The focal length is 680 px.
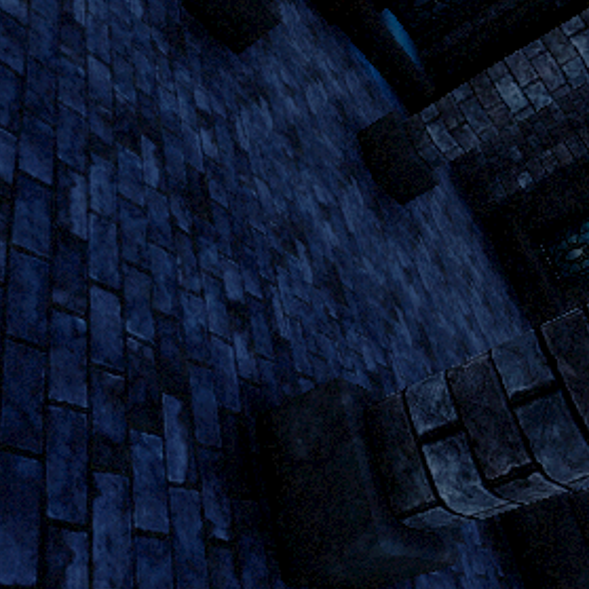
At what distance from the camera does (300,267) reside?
459 centimetres

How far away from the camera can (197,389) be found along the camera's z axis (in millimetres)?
3046

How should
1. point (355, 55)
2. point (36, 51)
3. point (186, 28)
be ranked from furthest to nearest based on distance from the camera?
point (355, 55) > point (186, 28) > point (36, 51)

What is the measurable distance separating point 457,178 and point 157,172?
31.6 ft

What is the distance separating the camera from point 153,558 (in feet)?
8.02

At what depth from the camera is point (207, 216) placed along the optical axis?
381 cm

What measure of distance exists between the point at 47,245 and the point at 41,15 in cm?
144

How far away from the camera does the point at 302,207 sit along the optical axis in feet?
16.8

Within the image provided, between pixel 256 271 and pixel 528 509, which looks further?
pixel 528 509

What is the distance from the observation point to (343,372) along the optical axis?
14.4 feet

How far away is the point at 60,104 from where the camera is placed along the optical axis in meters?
3.07

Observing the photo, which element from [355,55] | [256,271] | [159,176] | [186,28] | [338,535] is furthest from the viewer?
[355,55]

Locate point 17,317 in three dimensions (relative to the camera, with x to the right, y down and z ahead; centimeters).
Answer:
(-97, 7, 235)

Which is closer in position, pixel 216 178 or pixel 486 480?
pixel 486 480

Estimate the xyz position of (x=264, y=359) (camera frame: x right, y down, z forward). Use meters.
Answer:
(-0.17, 0.31, 3.65)

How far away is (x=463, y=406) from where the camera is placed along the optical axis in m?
2.84

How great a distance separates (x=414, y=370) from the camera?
5537mm

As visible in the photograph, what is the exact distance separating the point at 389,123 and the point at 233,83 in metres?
2.72

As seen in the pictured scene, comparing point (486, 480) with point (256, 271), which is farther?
point (256, 271)

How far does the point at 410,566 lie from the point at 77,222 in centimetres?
204

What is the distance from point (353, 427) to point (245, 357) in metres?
0.74

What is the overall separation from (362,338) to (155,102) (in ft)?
7.22

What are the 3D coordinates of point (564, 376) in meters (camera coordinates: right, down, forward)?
(0.99, 0.28, 2.64)
